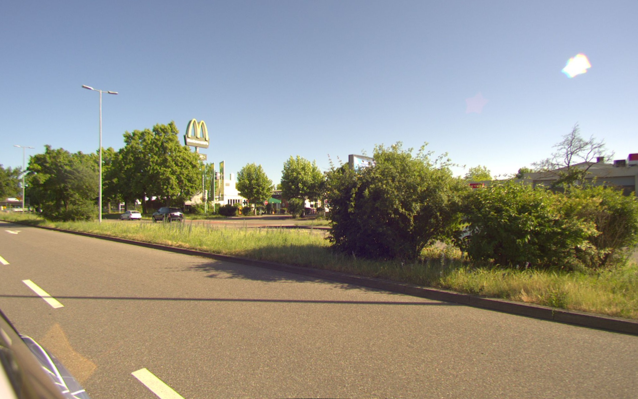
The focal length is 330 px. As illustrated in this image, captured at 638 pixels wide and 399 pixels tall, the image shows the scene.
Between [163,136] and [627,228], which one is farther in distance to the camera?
[163,136]

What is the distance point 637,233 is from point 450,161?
3.13 metres

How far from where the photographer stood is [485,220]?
5709mm

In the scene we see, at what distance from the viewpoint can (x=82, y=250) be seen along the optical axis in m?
11.6

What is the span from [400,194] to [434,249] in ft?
5.81

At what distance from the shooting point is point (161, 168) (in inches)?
2199

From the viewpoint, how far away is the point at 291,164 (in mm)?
43730

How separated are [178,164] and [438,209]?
57.4m

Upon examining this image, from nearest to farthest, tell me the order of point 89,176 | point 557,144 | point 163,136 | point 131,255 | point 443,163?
point 443,163 < point 131,255 < point 557,144 < point 89,176 < point 163,136

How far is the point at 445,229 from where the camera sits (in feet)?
23.4

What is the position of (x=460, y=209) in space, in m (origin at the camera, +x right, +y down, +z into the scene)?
(2.84, 0.22, 6.43)

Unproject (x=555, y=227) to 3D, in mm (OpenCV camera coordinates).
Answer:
(3884, 456, 5337)

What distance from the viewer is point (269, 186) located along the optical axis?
52.2 metres

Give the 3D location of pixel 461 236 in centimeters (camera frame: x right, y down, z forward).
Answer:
(310, 78, 695)

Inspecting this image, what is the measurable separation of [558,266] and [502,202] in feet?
4.61

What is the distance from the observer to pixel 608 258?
5361mm

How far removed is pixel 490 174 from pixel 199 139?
7220cm

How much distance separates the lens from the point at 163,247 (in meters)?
11.2

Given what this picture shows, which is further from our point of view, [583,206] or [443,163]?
[443,163]

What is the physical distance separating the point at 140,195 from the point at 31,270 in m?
60.6

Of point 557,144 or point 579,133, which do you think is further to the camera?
point 557,144

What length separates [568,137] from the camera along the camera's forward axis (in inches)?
817

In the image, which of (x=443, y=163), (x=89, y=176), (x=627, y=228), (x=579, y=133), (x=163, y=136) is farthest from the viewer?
(x=163, y=136)
